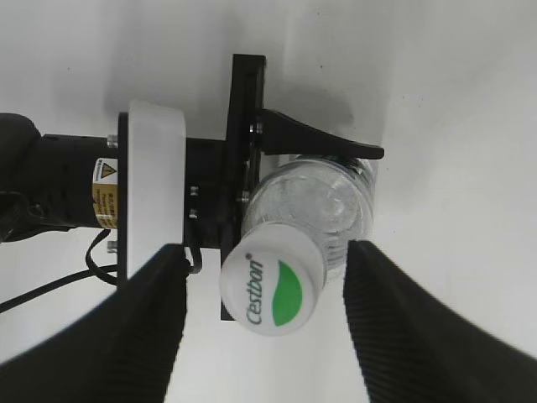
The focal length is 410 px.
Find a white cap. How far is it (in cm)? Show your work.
Position in the image: (273, 273)
Edge pixels: (248, 327), (297, 229)
Apparent size = sqrt((297 - 248)^2 + (327 - 229)^2) = 110 px
True size: about 3.1 cm
Distance = focal length * true size / apparent size = 410 * 3.1 / 110 = 11.6 cm
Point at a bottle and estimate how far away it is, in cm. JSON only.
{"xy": [312, 206], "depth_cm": 16.9}
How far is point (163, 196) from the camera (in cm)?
15.4
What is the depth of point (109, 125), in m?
0.318
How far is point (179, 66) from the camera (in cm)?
29.5
